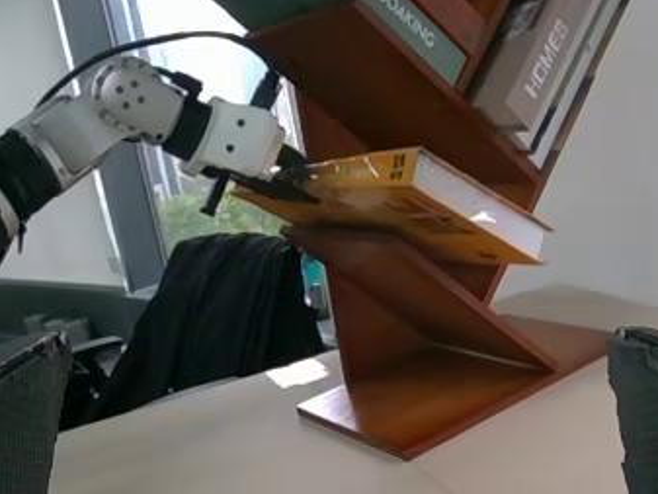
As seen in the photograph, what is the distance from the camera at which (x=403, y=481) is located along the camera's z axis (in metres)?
0.563

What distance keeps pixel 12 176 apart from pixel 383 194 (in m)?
0.257

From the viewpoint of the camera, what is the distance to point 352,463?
0.604 meters

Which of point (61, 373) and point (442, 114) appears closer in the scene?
point (61, 373)

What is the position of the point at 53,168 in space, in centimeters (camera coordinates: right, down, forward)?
(-19.4, -5.5, 53.3)

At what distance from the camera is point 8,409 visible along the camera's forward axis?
0.257 ft

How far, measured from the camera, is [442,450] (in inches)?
23.51

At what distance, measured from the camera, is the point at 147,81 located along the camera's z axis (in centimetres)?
56.2

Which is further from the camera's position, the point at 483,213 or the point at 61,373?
the point at 483,213

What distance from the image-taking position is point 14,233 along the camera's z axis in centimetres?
51.7

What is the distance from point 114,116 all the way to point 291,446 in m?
0.310

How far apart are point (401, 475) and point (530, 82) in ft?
0.999

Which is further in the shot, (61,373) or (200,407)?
(200,407)

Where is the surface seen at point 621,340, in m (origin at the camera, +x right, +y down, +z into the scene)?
(0.037, 0.012, 0.102)

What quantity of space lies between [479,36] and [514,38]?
0.029 meters

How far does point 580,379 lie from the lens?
0.671 meters

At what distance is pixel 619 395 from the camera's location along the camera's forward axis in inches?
3.97
